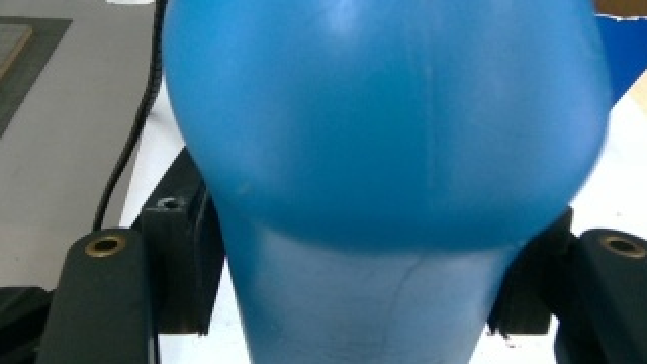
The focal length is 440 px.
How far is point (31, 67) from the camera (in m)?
1.44
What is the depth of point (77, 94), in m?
1.37
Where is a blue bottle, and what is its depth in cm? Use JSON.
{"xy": [385, 69], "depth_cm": 4.7}
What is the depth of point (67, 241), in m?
1.06
